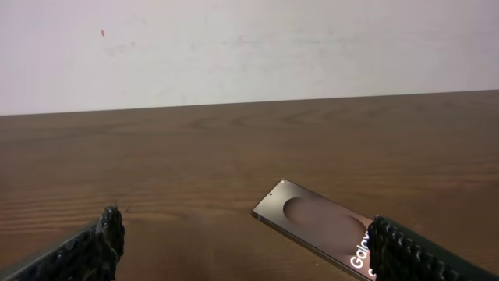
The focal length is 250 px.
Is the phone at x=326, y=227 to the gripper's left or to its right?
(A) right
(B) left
(A)
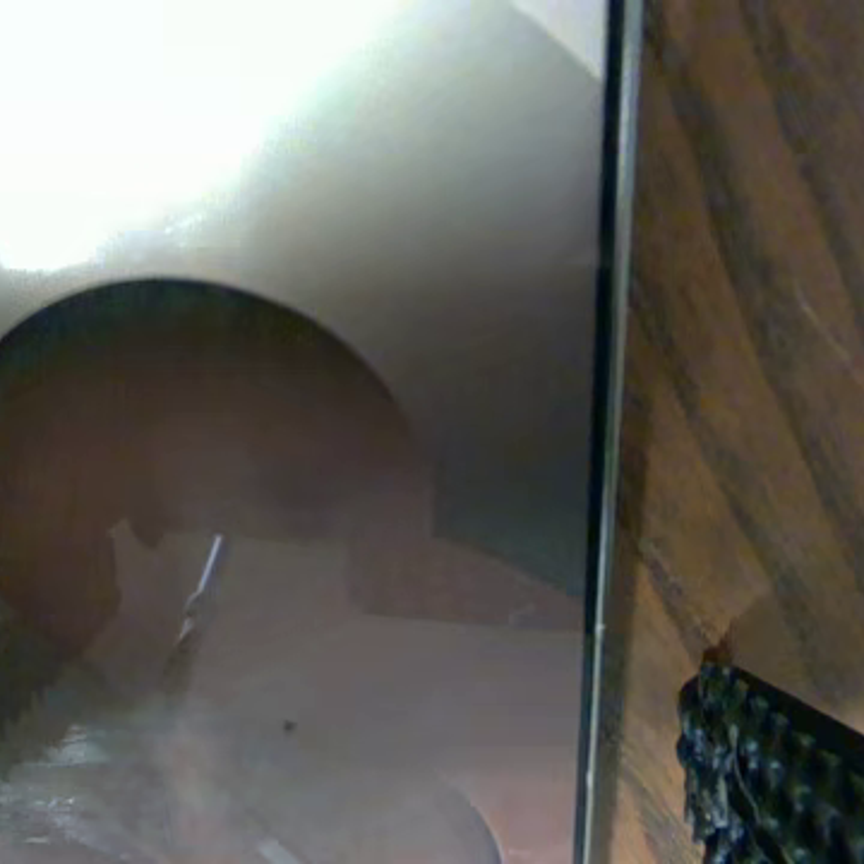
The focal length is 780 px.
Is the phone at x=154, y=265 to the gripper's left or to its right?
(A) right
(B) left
(B)
